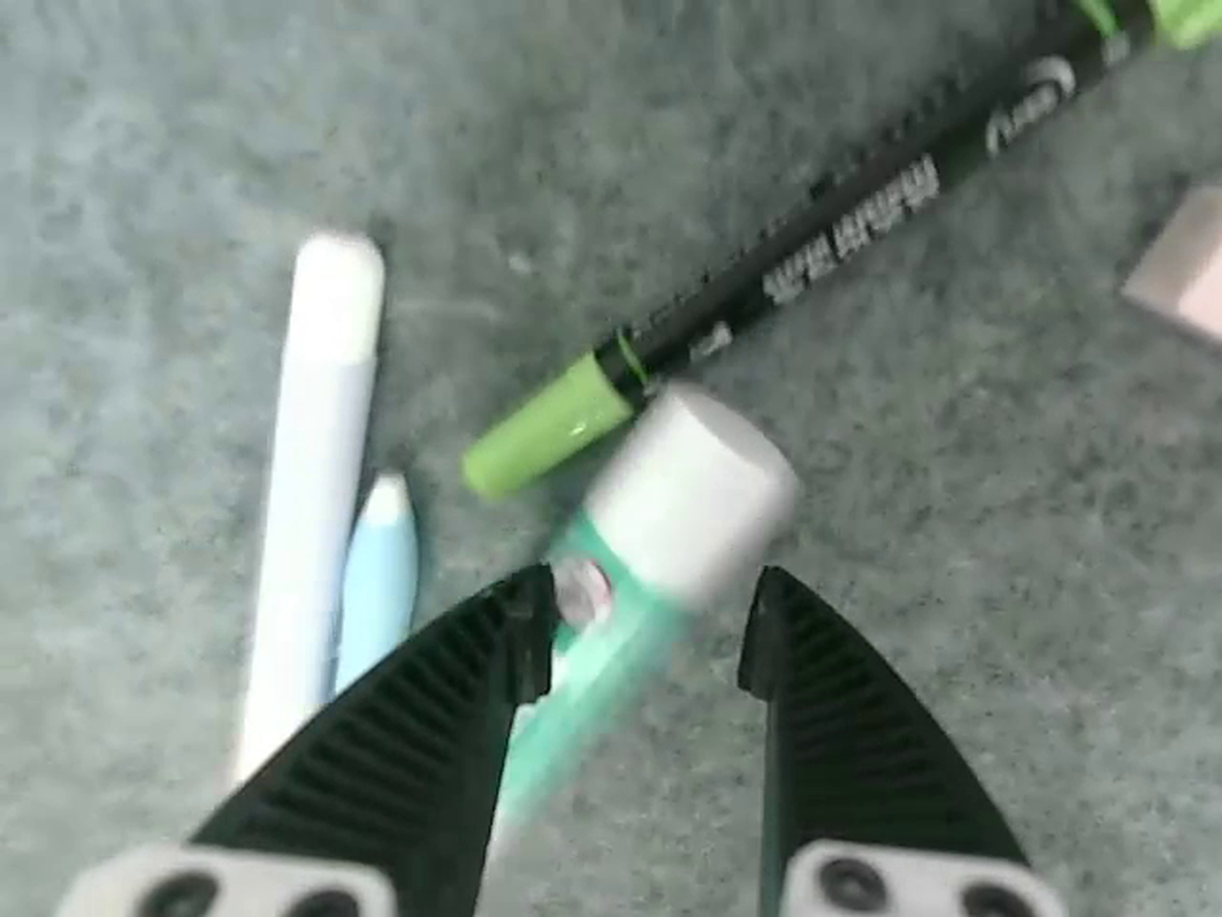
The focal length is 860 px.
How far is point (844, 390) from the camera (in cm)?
11.5
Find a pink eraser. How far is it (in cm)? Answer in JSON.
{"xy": [1182, 268], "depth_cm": 10.6}
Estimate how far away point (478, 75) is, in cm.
10.3
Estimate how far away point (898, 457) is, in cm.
11.8
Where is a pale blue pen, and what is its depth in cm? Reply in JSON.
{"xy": [377, 575], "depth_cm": 12.3}
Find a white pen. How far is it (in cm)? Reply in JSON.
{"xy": [316, 497], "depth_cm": 11.6}
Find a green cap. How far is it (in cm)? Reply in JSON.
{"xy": [550, 426], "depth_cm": 10.9}
